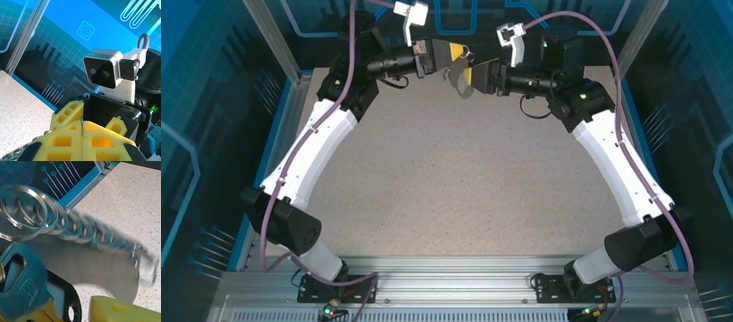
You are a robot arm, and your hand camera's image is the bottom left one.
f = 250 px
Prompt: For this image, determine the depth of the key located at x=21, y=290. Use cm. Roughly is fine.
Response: 9cm.

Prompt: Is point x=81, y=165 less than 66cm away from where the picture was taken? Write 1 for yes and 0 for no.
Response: 0

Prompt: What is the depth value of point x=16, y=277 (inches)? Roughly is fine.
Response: 3in.

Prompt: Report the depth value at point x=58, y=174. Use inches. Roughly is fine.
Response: 33in.

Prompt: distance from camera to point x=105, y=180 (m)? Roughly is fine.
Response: 0.82m.

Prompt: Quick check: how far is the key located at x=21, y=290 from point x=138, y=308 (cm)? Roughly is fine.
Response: 4cm.

